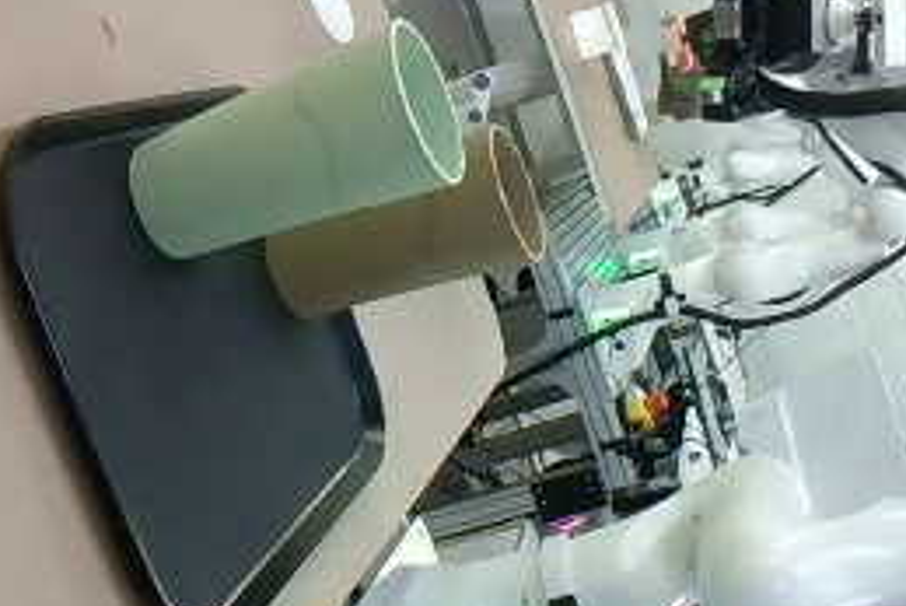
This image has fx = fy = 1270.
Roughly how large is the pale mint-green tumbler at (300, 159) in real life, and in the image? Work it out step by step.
Actual size ≈ 17.3 cm
Opposite edges: (144, 230), (447, 93)
Size in pixels = √((447 − 144)² + (230 − 93)²) = 333 px
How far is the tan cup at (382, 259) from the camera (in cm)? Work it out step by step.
Actual size ≈ 16.9 cm
Opposite edges: (287, 307), (531, 185)
Size in pixels = √((531 − 287)² + (307 − 185)²) = 273 px
Depth = focal length × actual size ÷ size in pixels = 1270 × 16.9 ÷ 273 = 78.6 cm
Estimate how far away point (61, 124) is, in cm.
56.0
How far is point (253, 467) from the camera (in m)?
0.68
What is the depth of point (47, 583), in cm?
48.3
